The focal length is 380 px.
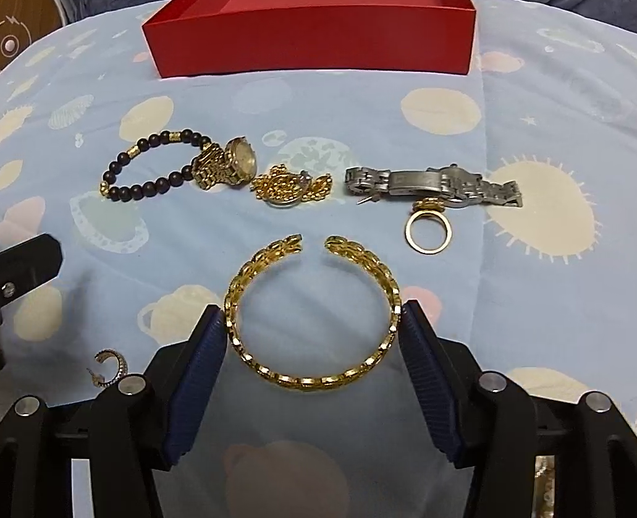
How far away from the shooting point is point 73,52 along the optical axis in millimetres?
344

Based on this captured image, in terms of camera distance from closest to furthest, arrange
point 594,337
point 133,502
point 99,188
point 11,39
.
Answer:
point 133,502
point 594,337
point 99,188
point 11,39

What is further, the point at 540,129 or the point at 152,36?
the point at 152,36

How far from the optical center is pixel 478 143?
19.1 centimetres

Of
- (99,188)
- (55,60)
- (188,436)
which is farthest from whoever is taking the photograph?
(55,60)

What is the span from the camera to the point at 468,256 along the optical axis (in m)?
0.155

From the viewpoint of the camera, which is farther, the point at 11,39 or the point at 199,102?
the point at 11,39

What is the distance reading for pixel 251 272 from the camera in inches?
5.61

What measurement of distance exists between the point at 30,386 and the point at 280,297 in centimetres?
13.0

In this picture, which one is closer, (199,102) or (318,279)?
(318,279)

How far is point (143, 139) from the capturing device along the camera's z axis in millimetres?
213

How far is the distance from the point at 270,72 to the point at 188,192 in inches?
4.68

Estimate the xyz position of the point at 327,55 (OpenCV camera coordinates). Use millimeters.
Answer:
(7, -137, 231)

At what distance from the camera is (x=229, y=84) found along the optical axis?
0.245 metres

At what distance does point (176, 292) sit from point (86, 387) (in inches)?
2.40

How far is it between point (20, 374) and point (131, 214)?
107 mm

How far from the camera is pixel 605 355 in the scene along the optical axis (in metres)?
0.121

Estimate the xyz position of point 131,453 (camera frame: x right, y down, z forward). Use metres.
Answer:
(-0.033, 0.037, 0.057)

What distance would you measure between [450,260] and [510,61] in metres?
0.187

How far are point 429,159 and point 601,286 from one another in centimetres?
10.9

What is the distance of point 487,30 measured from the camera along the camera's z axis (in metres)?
0.260

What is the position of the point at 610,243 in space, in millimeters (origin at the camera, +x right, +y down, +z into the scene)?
(144, -2, 147)

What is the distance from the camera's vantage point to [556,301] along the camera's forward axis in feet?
0.452
